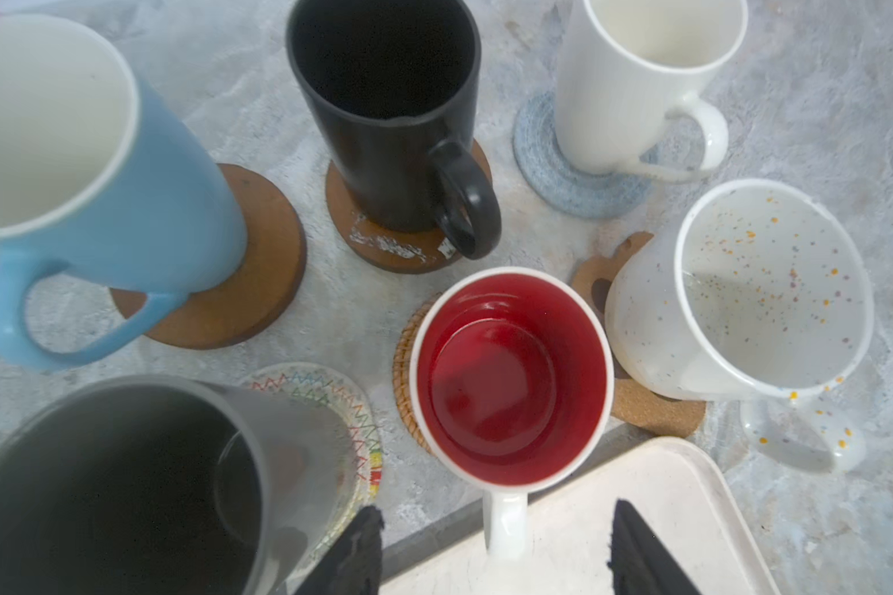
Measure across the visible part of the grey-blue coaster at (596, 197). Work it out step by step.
True size ≈ 10.1 cm
Edge pixels: (516, 119), (624, 213)
Size in the image = √((624 − 516)² + (213 − 119)²) = 143 px
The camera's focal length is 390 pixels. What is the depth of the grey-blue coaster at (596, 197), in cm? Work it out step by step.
Distance from the camera = focal length × true size ÷ size in the image = 390 × 10.1 ÷ 143 = 27.5 cm
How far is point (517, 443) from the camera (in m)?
0.220
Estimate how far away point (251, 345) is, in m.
0.233
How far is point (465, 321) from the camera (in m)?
0.220
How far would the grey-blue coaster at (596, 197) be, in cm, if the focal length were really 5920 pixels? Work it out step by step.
Distance from the camera = focal length × true size ÷ size in the image = 5920 × 10.1 ÷ 143 = 418.1 cm
